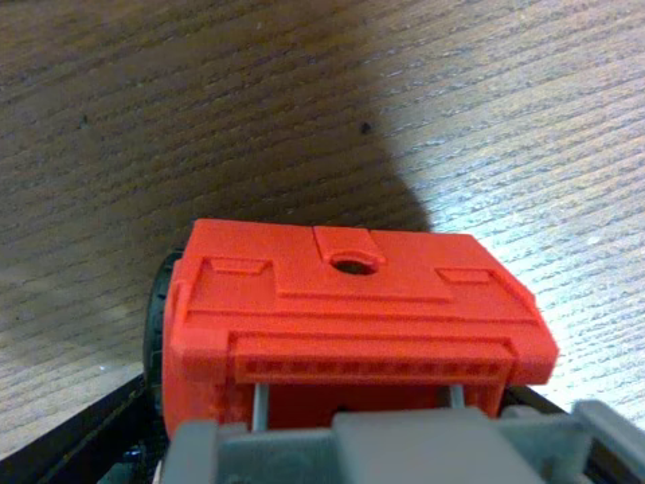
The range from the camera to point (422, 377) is 6.2 cm.
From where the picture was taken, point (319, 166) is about 9.5 cm away.
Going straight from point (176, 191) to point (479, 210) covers 6.9 cm.
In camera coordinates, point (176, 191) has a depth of 9.3 cm.
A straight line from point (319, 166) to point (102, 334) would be 6.5 cm long.
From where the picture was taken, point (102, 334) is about 10.3 cm away.
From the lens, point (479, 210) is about 10.4 cm away.
